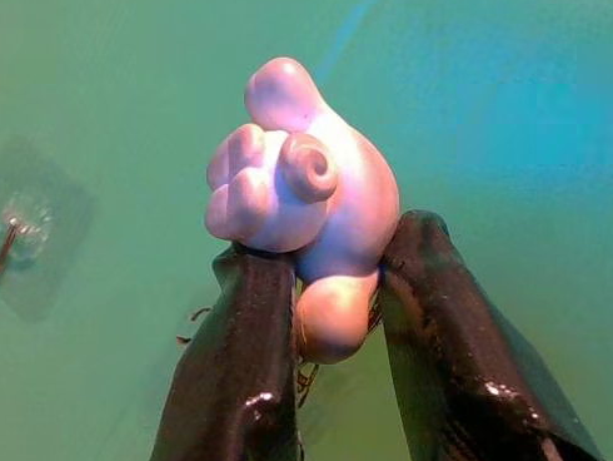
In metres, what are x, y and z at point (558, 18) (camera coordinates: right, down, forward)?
(0.061, -0.051, 0.122)

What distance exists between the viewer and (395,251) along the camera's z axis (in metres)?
0.088

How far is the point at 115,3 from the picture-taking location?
0.161 m

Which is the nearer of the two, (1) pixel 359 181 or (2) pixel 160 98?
(1) pixel 359 181

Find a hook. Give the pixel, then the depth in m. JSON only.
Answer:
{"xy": [6, 244], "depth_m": 0.172}

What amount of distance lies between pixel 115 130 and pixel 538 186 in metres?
0.123

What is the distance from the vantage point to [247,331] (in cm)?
6.9

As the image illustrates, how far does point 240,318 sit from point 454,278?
0.105 ft

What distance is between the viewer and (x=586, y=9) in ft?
0.395

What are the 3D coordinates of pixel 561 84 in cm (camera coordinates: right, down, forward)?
(6.1, -3.5, 12.1)

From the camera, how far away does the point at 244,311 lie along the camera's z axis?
73 mm

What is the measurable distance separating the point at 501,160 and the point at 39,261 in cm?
14.5

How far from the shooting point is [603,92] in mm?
118

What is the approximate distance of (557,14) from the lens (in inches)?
4.81

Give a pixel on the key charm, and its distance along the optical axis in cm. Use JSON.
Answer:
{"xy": [304, 193], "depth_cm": 8.2}

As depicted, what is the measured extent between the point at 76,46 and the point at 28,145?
37 mm

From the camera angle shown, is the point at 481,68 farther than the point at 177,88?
No

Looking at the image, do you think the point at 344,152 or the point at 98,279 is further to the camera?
the point at 98,279

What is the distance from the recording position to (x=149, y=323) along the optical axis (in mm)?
153
